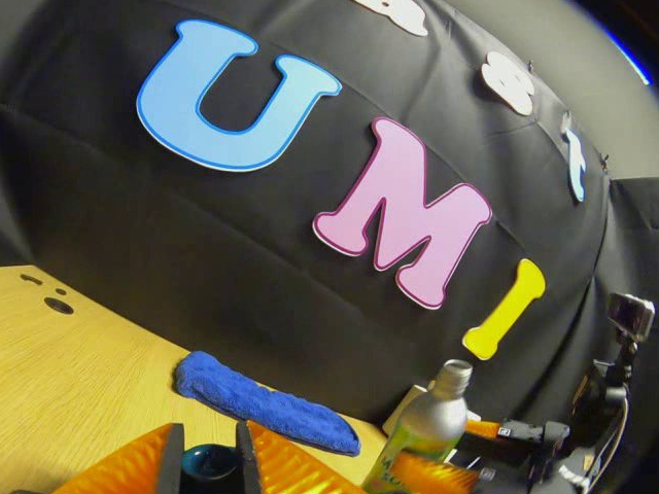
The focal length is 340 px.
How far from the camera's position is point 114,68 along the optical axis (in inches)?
18.95

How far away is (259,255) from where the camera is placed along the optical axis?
62.5 cm

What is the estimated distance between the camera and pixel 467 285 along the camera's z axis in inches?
30.53

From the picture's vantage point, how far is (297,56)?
63.0cm

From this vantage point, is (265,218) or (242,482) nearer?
(242,482)

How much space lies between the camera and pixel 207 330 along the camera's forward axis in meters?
0.620

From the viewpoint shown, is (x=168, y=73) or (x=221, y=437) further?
(x=168, y=73)

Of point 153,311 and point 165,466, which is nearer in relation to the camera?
point 165,466

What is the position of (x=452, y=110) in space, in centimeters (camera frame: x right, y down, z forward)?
(36.2, -40.5, 77.6)

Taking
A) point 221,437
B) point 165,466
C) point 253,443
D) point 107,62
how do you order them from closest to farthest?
1. point 165,466
2. point 253,443
3. point 221,437
4. point 107,62

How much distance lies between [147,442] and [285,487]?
0.061 meters

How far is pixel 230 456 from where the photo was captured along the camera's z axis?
0.102 metres

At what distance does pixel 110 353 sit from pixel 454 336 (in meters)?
0.756

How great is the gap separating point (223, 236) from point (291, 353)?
1.022ft

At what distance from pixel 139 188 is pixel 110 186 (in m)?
0.060

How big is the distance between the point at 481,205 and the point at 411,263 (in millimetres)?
281

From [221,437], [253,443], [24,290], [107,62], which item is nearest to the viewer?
[253,443]

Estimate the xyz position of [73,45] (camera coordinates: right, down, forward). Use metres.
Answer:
(-0.480, -0.535, 0.432)

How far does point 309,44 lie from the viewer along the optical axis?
64.2cm

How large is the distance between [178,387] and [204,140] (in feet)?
1.602

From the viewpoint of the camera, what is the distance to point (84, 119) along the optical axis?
1.566 ft

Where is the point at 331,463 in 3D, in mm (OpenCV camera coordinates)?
(33, 354, 397)

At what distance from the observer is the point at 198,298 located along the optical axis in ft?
1.992
